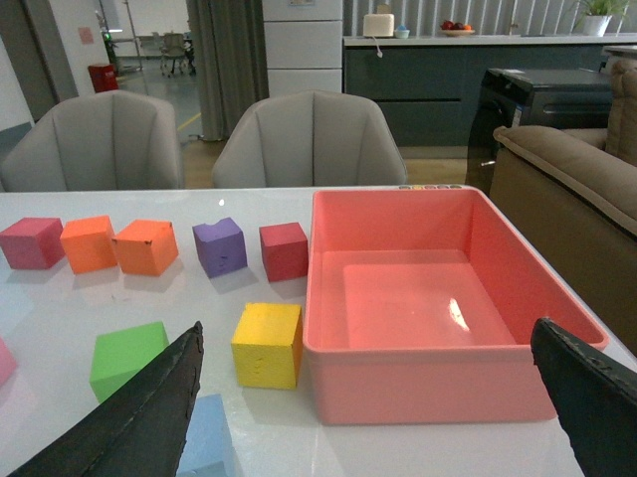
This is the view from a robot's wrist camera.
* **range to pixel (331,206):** 60.0 centimeters
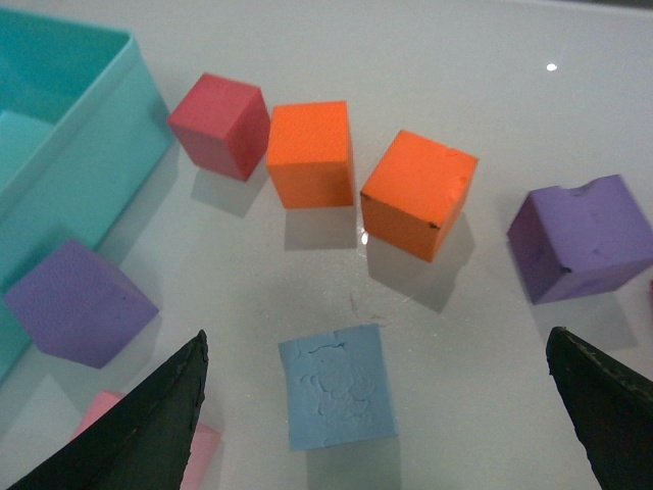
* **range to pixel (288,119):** 31.9 centimeters
